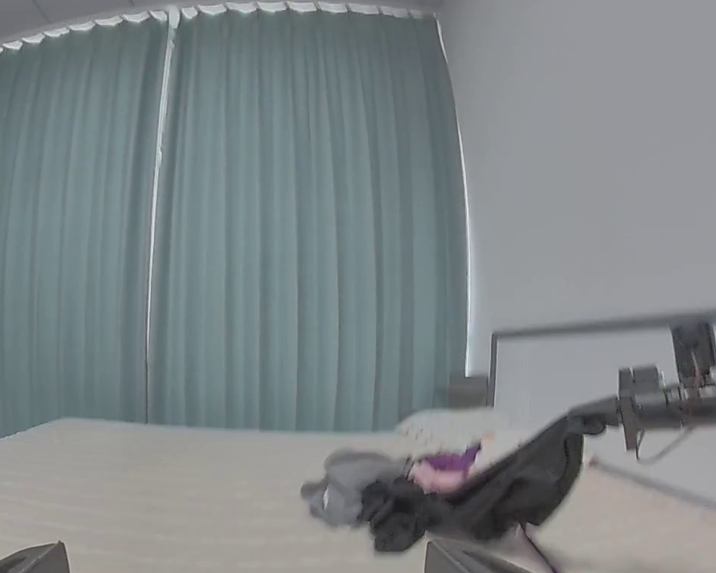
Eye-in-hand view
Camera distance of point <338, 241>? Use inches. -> 81.7 in, roughly.
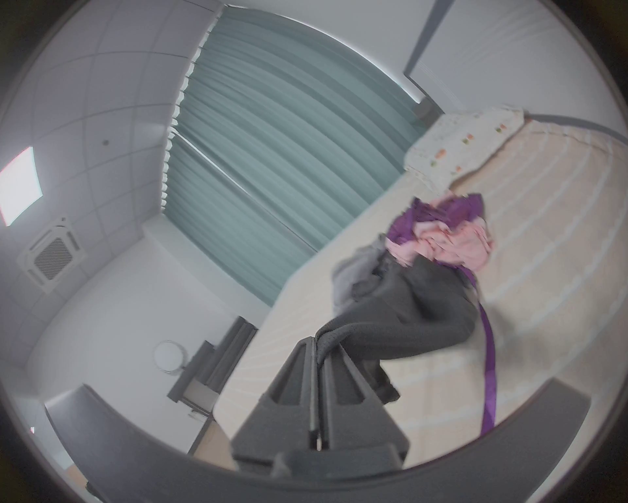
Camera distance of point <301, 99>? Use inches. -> 44.1 in, roughly.
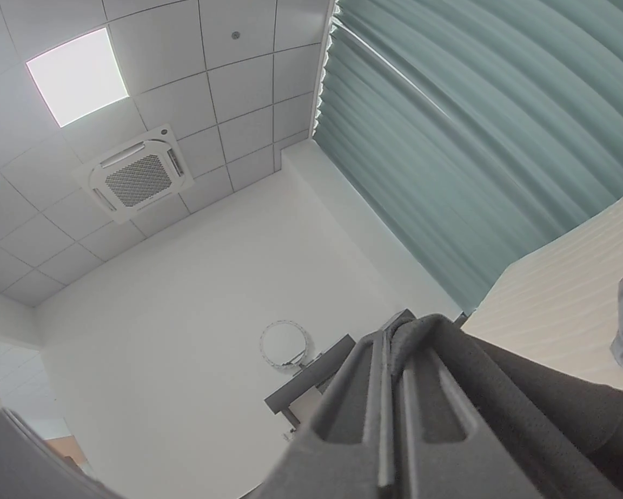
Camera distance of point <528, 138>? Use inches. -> 48.4 in, roughly.
